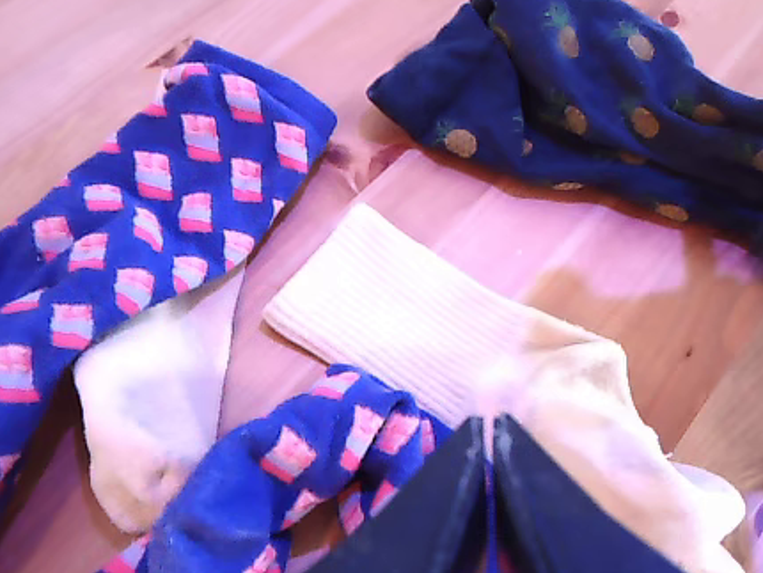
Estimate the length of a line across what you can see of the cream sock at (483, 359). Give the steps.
True size: about 20.4 cm
Edge pixels: (311, 257), (743, 513)
Size in the image = sqrt((743 - 311)^2 + (513 - 257)^2) = 502 px
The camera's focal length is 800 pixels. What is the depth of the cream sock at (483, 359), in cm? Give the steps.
Distance from the camera = focal length * true size / size in the image = 800 * 20.4 / 502 = 32.5 cm
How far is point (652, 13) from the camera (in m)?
0.47
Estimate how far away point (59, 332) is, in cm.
29.3
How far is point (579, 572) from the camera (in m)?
0.08
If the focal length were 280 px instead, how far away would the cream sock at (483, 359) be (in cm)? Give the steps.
Distance from the camera = focal length * true size / size in the image = 280 * 20.4 / 502 = 11.4 cm
